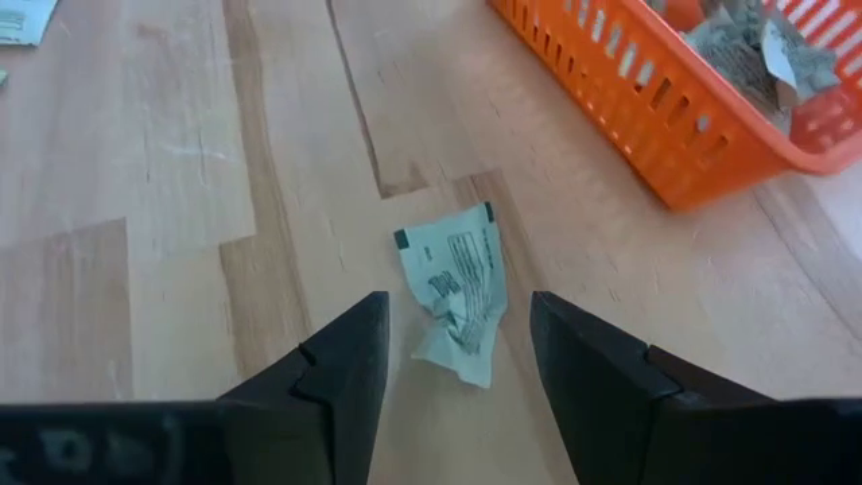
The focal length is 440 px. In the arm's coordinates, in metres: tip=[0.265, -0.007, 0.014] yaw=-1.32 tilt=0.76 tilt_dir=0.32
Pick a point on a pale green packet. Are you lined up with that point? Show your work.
Pale green packet: pixel (450, 249)
Spot straight below the gripper: (469, 326)
Offset right in the image ≈ -0.004 m
Offset up in the image ≈ 0.027 m
Image right, in the arm's axes = (cos(yaw), sin(yaw)) = (cos(-1.32), sin(-1.32)) = (0.248, -0.969)
Image up, in the arm's axes = (-sin(yaw), cos(yaw)) = (0.969, 0.248)
Move = offset right × image right + offset up × image up = -0.004 × (0.248, -0.969) + 0.027 × (0.969, 0.248) = (0.025, 0.011) m
Target = tip + move = (0.265, -0.007) + (0.025, 0.011) = (0.290, 0.004) m
Length of the move = √(0.025² + 0.011²) = 0.027 m
Lined up (within 0.02 m)? 0.027 ≥ 0.02, so no
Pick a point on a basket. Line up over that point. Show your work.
Basket: pixel (702, 146)
Spot straight below the gripper: (469, 326)
Offset right in the image ≈ 0.064 m
Offset up in the image ≈ 0.043 m
Image right, in the arm's axes = (cos(yaw), sin(yaw)) = (cos(-1.32), sin(-1.32)) = (0.248, -0.969)
Image up, in the arm's axes = (-sin(yaw), cos(yaw)) = (0.969, 0.248)
Move = offset right × image right + offset up × image up = 0.064 × (0.248, -0.969) + 0.043 × (0.969, 0.248) = (0.058, -0.051) m
Target = tip + move = (0.265, -0.007) + (0.058, -0.051) = (0.323, -0.058) m
Length of the move = √(0.058² + (-0.051)²) = 0.077 m
Lined up to begin with (within 0.02 m)? 0.077 ≥ 0.02, so no
